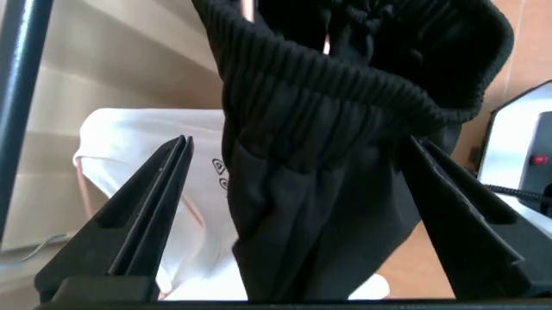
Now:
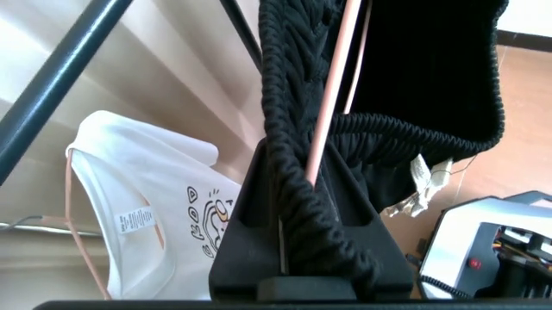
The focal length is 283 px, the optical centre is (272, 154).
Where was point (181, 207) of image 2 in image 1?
[211, 182]
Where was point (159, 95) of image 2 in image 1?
[156, 74]
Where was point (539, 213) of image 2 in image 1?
out of view
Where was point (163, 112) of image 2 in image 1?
[167, 91]
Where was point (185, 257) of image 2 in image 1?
[228, 229]
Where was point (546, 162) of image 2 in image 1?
out of view
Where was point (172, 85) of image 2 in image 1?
[166, 60]
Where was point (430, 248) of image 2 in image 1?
[485, 155]
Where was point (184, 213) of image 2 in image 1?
[215, 186]
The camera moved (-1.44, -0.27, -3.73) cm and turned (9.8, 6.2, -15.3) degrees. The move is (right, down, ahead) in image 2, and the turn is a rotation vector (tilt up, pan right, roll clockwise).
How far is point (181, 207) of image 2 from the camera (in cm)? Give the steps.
Same point in image 1: (211, 182)
Lens distortion: small
Corrected for the turn = (211, 182) rotated by (-9.8, -6.2, 15.3) degrees = (164, 211)
Parallax in x = 164 − 181 = -17 px
Pixels from centre = 164 − 272 = -108 px
Depth = (focal length × move right − pixels from centre × move ahead) ÷ parallax = (283 × (-1.44) − (-108) × (-3.73)) ÷ (-17) = (-407.52 − 402.84) ÷ (-17) = -810.36 ÷ (-17) = 47.7 cm
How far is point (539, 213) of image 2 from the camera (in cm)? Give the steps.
Same point in image 1: out of view, so can't triangulate
Estimated depth ≈ 87.0 cm
